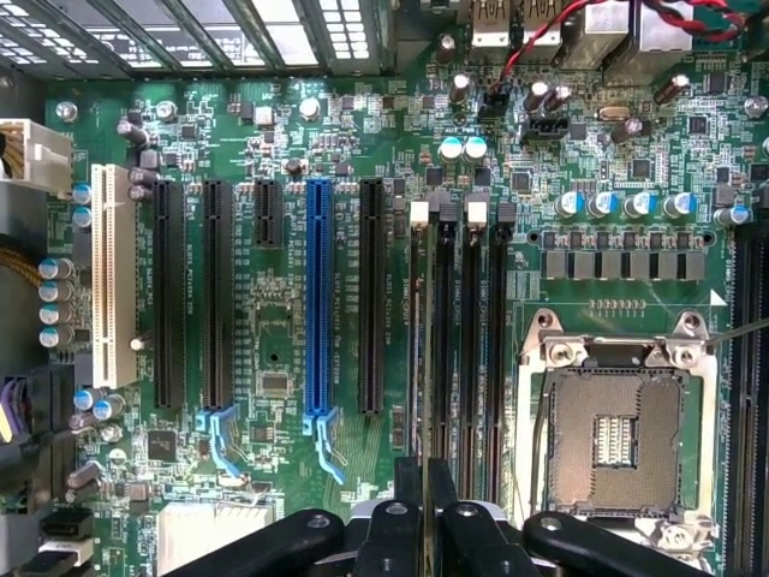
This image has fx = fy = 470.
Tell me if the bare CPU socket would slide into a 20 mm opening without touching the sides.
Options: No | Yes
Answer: No
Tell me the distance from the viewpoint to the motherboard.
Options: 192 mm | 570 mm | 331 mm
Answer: 192 mm
